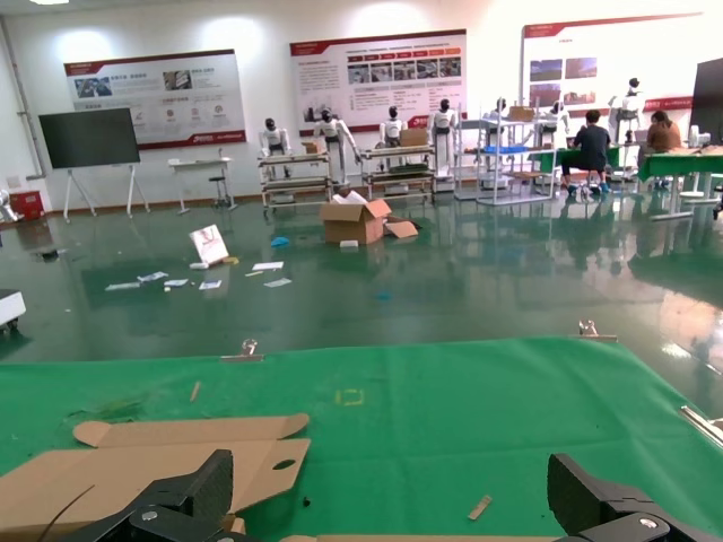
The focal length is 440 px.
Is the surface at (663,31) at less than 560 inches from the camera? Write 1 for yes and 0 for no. 1
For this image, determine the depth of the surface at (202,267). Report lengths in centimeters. Roughly 399.5 centimeters from the viewpoint.
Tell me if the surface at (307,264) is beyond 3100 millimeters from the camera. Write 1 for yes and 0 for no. 1
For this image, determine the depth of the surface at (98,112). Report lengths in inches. Maybe 239.9 inches.
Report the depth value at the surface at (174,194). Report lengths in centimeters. Depth: 659.0 centimeters.
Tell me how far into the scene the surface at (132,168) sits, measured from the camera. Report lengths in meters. The surface at (132,168) sits about 6.357 meters away.
